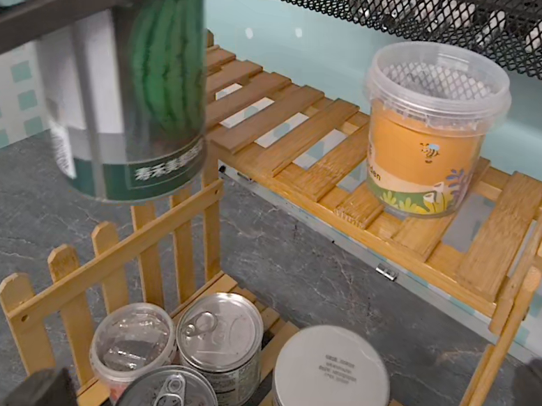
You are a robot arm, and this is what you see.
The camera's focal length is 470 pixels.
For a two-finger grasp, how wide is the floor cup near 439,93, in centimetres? ~5.6 centimetres
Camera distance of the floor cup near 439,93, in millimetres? ~226 millimetres
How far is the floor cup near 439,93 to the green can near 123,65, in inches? ~5.6 inches
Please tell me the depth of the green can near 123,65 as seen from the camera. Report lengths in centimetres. ~18.3 centimetres
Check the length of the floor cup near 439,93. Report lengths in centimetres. ~8.6 centimetres
